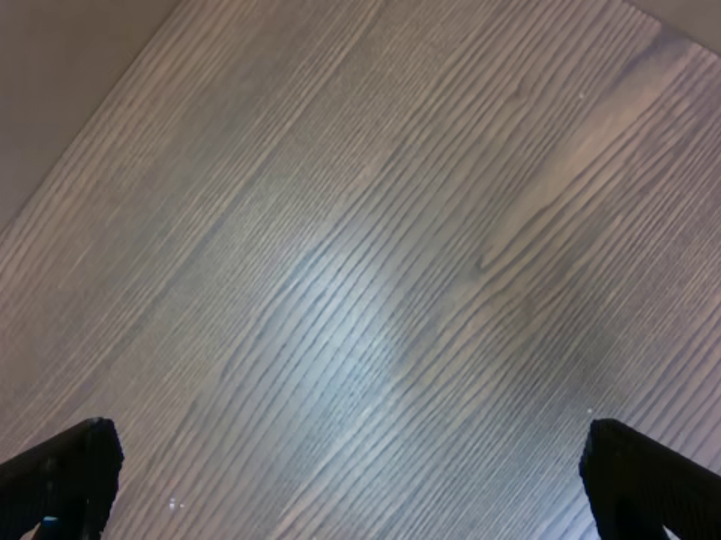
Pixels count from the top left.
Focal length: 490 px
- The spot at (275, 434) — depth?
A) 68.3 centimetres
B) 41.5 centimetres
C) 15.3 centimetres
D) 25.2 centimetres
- B
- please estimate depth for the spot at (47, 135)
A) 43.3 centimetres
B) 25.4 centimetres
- A
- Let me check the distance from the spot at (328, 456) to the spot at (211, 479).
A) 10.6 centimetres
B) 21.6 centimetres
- A
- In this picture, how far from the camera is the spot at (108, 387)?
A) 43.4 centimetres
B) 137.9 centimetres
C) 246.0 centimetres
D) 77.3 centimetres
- A
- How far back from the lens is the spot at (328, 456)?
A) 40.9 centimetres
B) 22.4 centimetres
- A
